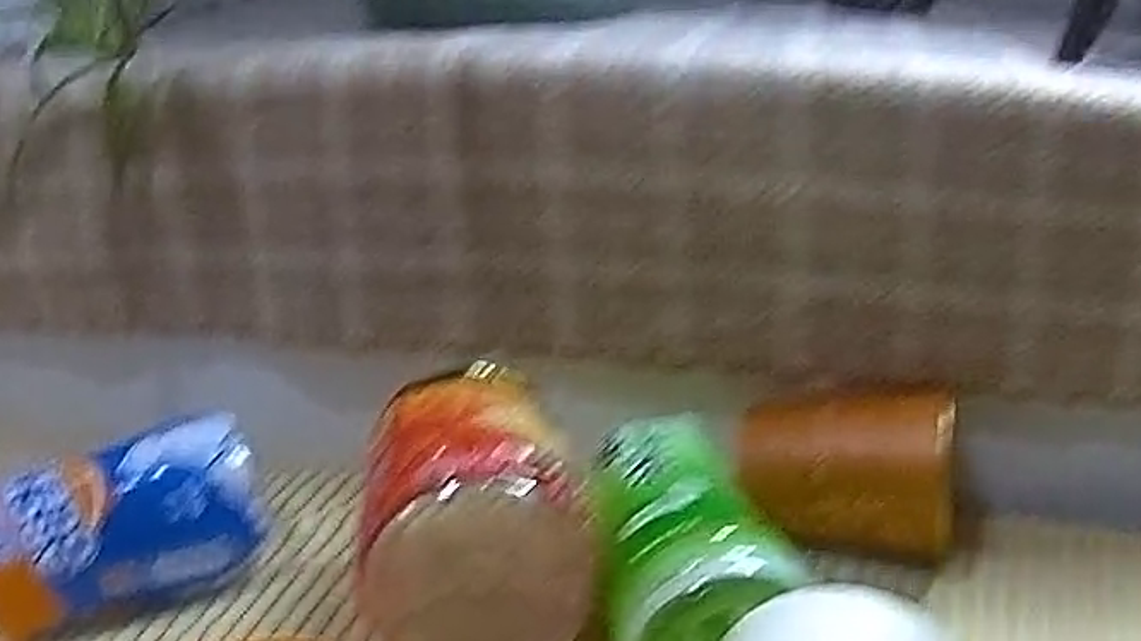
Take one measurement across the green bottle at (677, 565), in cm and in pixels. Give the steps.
Actual size ~ 6.0 cm
Edge pixels: (609, 617), (753, 509)
Size in pixels = sqrt((753 - 609)**2 + (617 - 509)**2) = 180 px
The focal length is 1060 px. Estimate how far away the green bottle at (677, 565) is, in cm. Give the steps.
Distance = focal length * actual size / size in pixels = 1060 * 6.0 / 180 = 35.3 cm
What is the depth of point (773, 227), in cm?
42.0
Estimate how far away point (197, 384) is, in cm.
50.6
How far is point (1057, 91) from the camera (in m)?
0.380
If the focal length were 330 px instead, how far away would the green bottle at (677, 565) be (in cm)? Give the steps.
Distance = focal length * actual size / size in pixels = 330 * 6.0 / 180 = 11.0 cm
